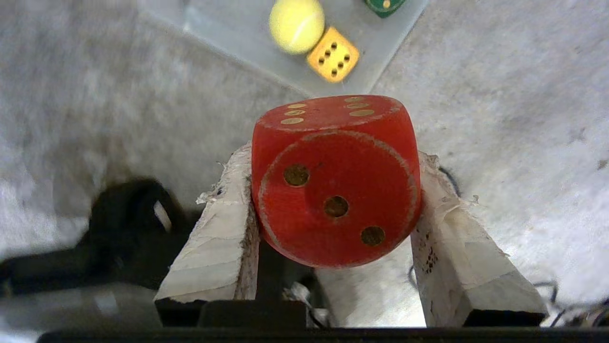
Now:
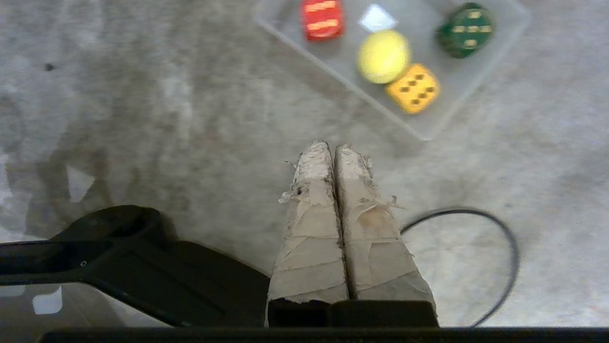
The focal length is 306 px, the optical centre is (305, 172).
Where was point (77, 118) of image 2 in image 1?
[14, 121]
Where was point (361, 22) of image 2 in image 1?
out of view
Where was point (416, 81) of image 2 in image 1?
[330, 50]
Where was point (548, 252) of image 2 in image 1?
[490, 189]
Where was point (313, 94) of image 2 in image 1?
[238, 70]
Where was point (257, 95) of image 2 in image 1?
[182, 77]
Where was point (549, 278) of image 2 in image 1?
[492, 211]
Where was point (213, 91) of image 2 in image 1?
[137, 79]
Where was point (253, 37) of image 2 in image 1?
[161, 16]
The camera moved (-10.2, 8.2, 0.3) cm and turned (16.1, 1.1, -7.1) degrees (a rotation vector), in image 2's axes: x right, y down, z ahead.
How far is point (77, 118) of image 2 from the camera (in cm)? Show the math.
Same point in image 1: (14, 121)
Lens distortion: small
With the camera's turn undone = (14, 121) rotated by (-16.1, -1.1, 7.1) degrees = (13, 171)
Disparity in x = 13 - 77 = -64 px
Pixels from centre = 13 - 305 = -292 px
Depth = (focal length * move right - pixels from centre * move ahead) / disparity = (306 * (-10.2) - (-292) * 0.3) / (-64) = (-3121.2 - (-87.6)) / (-64) = -3033.6 / (-64) = 47.4 cm
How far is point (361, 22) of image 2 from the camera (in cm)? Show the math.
Same point in image 1: out of view, so can't triangulate
Estimated depth: about 41.2 cm
